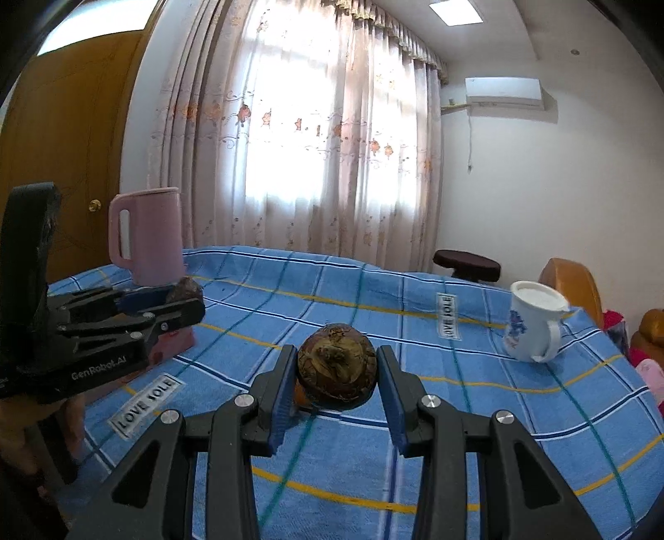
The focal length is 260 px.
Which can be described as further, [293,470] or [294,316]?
[294,316]

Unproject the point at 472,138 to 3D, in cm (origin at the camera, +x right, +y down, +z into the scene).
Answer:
(136.4, -146.7, 195.1)

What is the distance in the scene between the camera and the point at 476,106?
70.72 inches

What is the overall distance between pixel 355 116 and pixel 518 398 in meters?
1.709

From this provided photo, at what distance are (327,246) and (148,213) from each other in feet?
3.889

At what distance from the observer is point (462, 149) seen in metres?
2.058

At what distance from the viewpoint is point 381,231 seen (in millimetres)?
1907

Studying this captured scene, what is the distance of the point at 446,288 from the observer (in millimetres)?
415

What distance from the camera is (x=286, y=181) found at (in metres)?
1.305

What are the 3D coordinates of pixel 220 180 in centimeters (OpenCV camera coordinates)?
(-53.8, -49.8, 104.8)

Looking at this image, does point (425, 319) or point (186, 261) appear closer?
point (425, 319)

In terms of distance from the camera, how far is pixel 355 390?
102 millimetres

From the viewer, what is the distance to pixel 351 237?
65.42 inches

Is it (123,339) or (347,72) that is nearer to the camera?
(123,339)

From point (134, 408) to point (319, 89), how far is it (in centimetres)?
165.9

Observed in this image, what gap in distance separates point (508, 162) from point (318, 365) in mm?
2606

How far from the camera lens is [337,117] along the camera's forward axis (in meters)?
1.292

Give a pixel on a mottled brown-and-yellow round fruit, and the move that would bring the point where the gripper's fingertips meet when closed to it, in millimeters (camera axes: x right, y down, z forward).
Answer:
(337, 367), offset (0, -2, -25)
